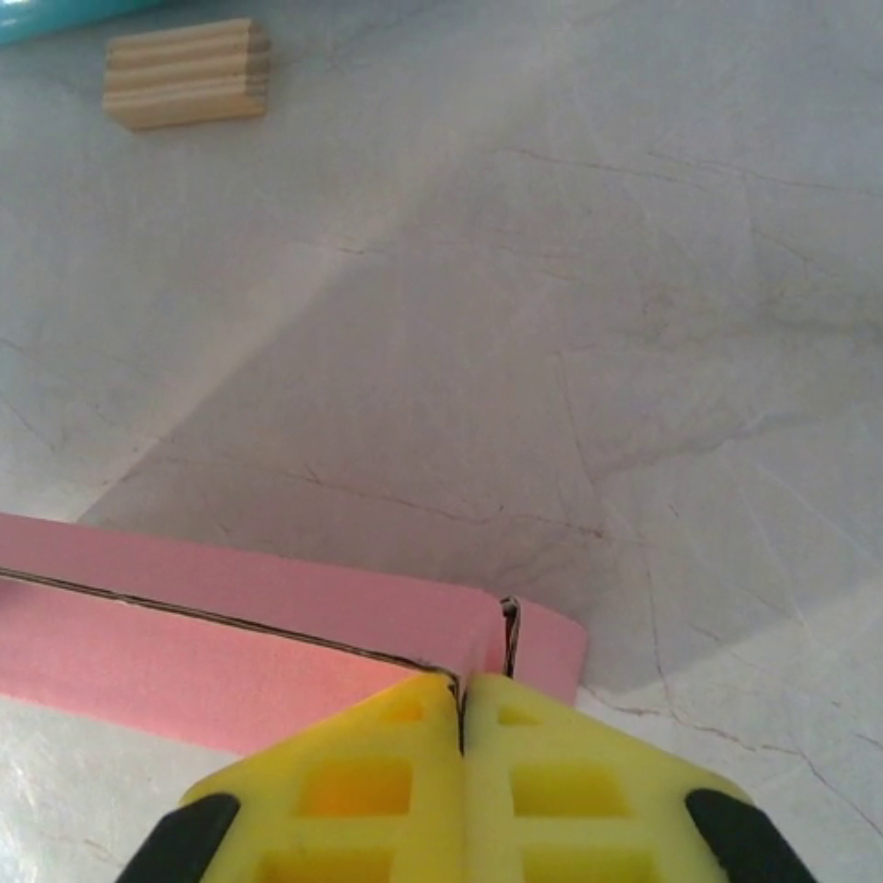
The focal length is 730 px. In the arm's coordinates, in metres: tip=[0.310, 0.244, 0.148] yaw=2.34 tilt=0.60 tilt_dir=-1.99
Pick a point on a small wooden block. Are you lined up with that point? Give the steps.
Small wooden block: at (186, 74)
Where the gripper would land, going straight down: (567, 595)
Offset right in the picture ≈ -0.127 m
Offset up in the picture ≈ 0.183 m
Picture right, in the arm's axes = (cos(yaw), sin(yaw)) = (cos(2.34), sin(2.34)) = (-0.696, 0.718)
Picture up, in the arm's axes = (-sin(yaw), cos(yaw)) = (-0.718, -0.696)
Move = offset right · picture right + offset up · picture up = -0.127 · (-0.696, 0.718) + 0.183 · (-0.718, -0.696) = (-0.043, -0.219) m
Target = tip + move = (0.310, 0.244) + (-0.043, -0.219) = (0.267, 0.025) m
Length of the move = √((-0.043)² + (-0.219)²) = 0.223 m
Lined up (within 0.02 m)? 0.223 ≥ 0.02, so no
